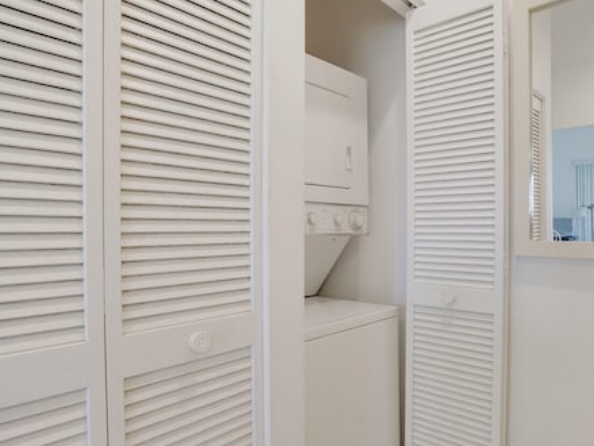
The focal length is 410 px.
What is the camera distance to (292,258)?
3.92ft

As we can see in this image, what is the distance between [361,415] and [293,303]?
82 centimetres

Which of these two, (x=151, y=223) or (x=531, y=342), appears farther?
(x=531, y=342)

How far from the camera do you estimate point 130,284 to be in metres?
0.91

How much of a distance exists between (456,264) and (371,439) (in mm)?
853

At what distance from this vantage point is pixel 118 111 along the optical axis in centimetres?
89

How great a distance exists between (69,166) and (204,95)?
355 mm

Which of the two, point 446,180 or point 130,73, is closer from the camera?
point 130,73

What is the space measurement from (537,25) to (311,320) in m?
1.49

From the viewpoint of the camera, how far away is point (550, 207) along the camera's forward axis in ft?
5.02

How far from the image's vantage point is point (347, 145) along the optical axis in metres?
1.95

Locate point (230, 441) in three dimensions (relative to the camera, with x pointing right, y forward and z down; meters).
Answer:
(-0.17, 1.07, 0.56)

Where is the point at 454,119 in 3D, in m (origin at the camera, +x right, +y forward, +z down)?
(0.67, 1.71, -0.44)

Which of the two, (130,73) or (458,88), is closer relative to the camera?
(130,73)

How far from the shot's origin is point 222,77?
1.07 metres

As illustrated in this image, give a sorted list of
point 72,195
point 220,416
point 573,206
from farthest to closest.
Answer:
point 573,206
point 220,416
point 72,195

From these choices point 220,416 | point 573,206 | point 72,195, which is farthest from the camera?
point 573,206

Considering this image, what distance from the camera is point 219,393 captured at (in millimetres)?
1049

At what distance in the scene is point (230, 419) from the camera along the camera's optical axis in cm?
107

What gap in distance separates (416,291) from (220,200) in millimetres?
1114

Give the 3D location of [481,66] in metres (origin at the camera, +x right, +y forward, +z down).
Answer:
(0.75, 1.63, -0.63)

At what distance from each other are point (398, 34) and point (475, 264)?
124 cm

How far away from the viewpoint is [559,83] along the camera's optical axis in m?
1.53
